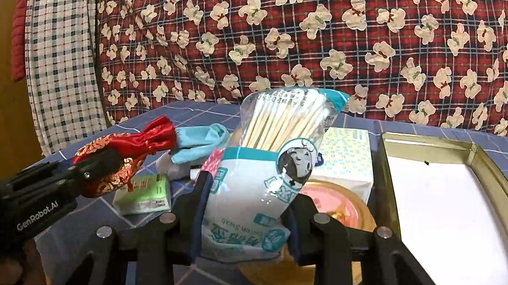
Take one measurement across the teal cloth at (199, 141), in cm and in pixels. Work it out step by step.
Physical size ≈ 3.4 cm
Edge pixels: (198, 126), (201, 157)
Apparent size = √((201 - 198)² + (157 - 126)²) = 31 px
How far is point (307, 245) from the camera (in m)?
0.067
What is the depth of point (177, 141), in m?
0.202
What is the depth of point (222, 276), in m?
0.145
